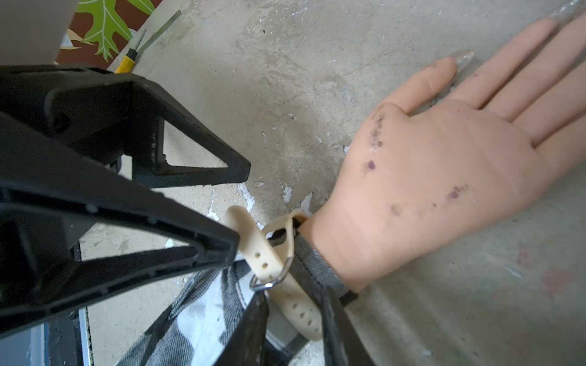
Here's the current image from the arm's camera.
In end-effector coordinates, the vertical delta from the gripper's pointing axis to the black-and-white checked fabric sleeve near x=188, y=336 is 2.6 cm down.
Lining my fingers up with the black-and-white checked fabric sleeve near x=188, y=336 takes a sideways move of 5.4 cm left.
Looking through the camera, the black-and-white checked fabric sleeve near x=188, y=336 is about 10.6 cm away.
